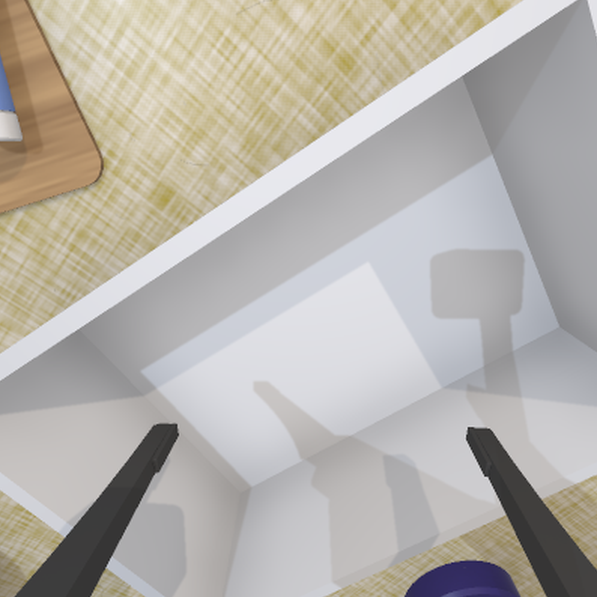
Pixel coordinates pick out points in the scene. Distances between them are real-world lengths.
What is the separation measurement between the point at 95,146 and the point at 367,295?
0.458 feet

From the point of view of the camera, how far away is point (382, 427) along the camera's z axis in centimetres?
22.1

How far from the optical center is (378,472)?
195 mm

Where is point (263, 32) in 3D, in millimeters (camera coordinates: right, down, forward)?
(-13, -106, 167)

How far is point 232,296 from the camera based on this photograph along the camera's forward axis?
203 millimetres

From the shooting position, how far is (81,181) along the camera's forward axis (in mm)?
185

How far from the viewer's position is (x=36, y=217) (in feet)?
0.64

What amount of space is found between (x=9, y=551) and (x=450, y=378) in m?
0.31

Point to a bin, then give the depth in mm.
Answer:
(369, 333), 209 mm

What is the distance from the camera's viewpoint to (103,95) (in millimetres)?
176

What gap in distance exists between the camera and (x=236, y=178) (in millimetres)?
186

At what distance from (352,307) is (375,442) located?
0.260ft

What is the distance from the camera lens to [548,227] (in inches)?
6.38

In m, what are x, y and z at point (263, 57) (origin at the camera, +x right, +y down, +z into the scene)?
(-0.013, -0.098, 0.170)
